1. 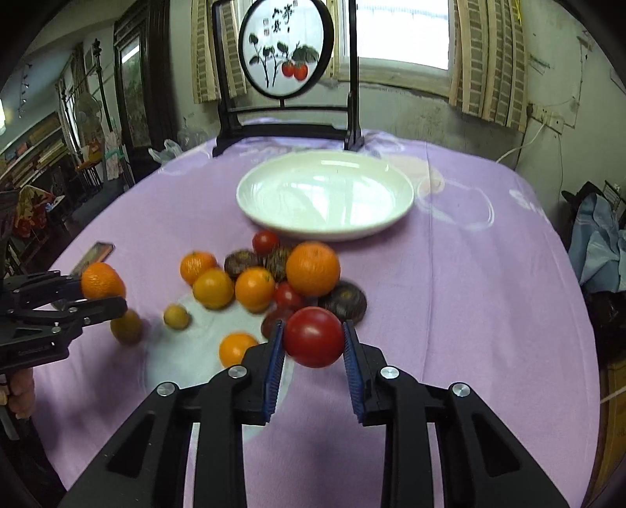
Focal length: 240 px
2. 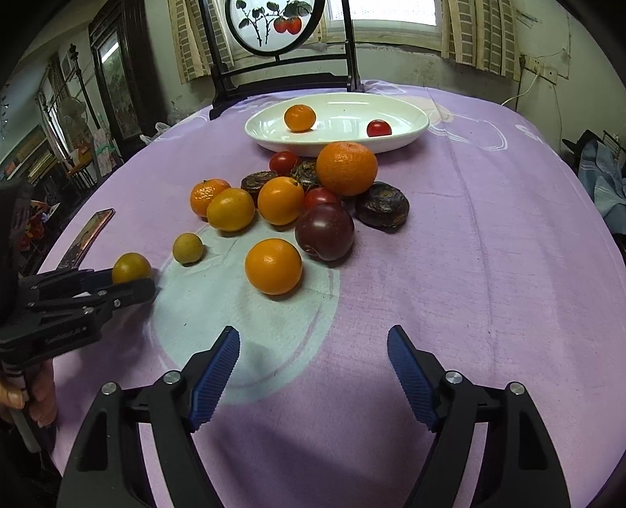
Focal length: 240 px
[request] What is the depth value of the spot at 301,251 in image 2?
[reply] From the lens, the spot at 301,251 in image 2 is about 0.177 m away.
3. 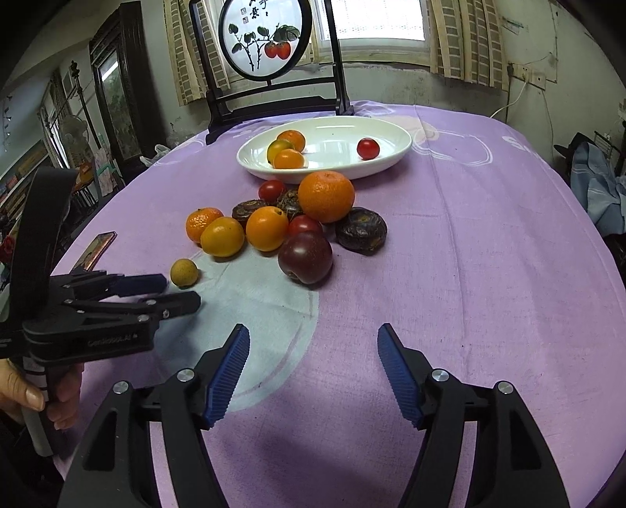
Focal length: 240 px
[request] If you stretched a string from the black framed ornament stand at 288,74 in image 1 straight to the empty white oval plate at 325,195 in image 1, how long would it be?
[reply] A string stretched from the black framed ornament stand at 288,74 in image 1 to the empty white oval plate at 325,195 in image 1 would measure 0.318 m.
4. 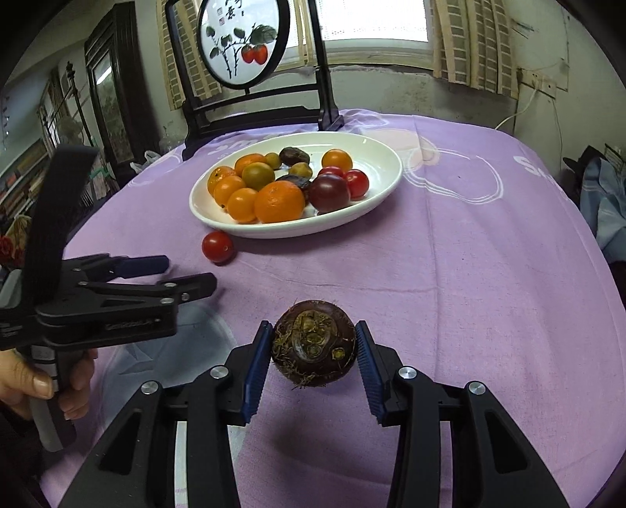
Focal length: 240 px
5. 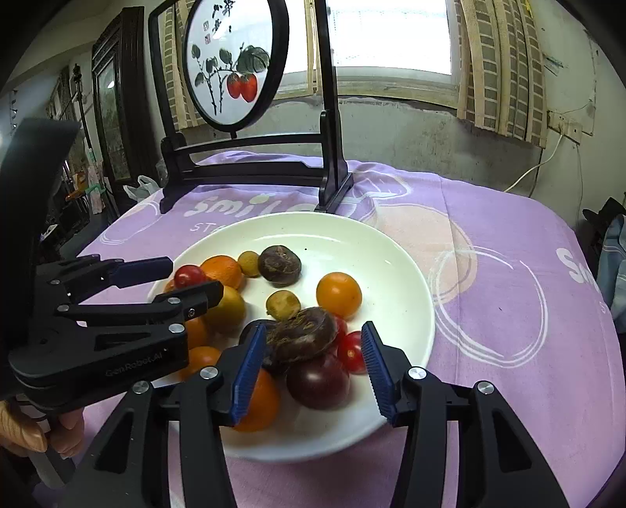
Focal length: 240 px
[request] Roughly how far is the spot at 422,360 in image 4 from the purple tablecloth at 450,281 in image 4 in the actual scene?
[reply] The 3D distance between the spot at 422,360 in image 4 and the purple tablecloth at 450,281 in image 4 comes to 0.069 m.
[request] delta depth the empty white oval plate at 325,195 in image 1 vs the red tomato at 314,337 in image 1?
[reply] The empty white oval plate at 325,195 in image 1 is more remote from the camera than the red tomato at 314,337 in image 1 by 0.250 m.
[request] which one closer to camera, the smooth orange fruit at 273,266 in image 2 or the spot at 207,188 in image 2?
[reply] Looking at the smooth orange fruit at 273,266 in image 2 and the spot at 207,188 in image 2, what sits nearer the lens is the smooth orange fruit at 273,266 in image 2.
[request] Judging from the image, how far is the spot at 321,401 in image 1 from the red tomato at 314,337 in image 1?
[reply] Straight-line distance, the spot at 321,401 in image 1 to the red tomato at 314,337 in image 1: 0.093 m.
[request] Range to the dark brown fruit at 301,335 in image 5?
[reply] The z-distance from the camera to the dark brown fruit at 301,335 in image 5 is 0.135 m.
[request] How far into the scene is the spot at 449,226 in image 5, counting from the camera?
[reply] Measured from the camera, the spot at 449,226 in image 5 is 0.263 m away.
